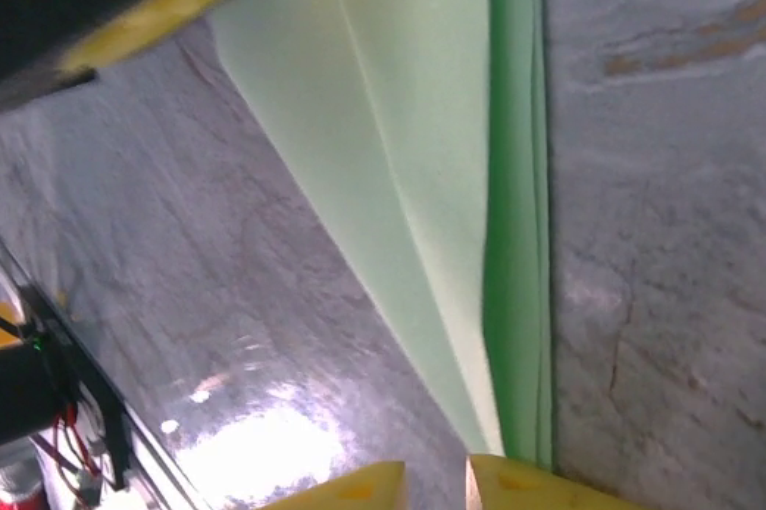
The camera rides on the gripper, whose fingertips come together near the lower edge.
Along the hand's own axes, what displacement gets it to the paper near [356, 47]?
Using the gripper's own axes, the move from the fingertips to the paper near [356, 47] is 0.015 meters to the left, 0.064 meters up and 0.042 meters forward.

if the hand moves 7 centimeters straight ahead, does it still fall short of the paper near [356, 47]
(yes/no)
no

